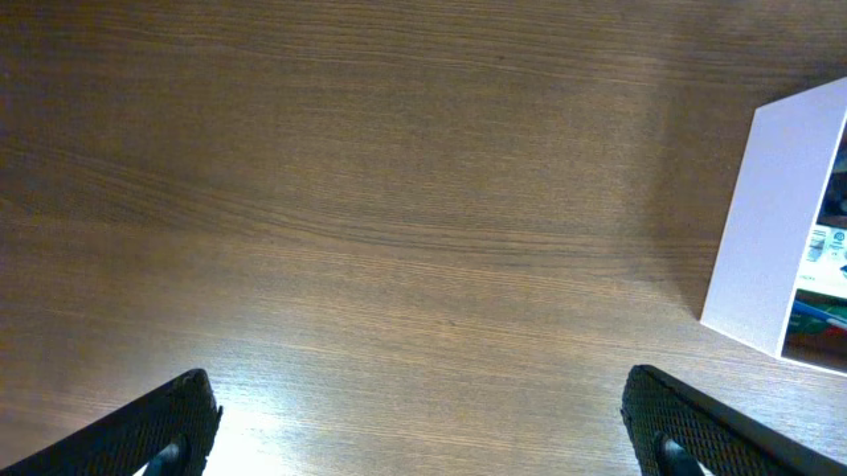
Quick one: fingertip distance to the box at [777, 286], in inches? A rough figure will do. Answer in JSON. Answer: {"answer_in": 12}
